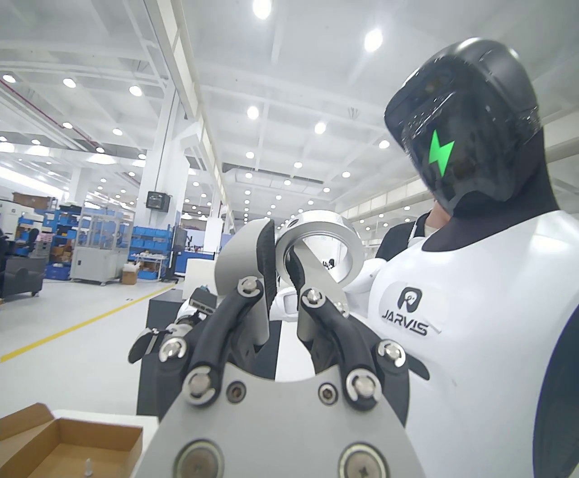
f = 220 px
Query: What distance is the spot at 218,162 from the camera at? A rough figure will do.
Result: 7.4 meters
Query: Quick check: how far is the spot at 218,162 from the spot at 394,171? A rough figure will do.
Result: 5.7 meters
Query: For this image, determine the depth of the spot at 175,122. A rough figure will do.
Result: 5.1 meters
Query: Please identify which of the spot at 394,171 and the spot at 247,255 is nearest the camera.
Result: the spot at 247,255
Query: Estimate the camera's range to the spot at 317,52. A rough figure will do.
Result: 3.6 meters
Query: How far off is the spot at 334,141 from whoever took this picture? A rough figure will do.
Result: 5.7 meters
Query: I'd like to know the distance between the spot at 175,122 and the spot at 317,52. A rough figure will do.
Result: 3.6 meters
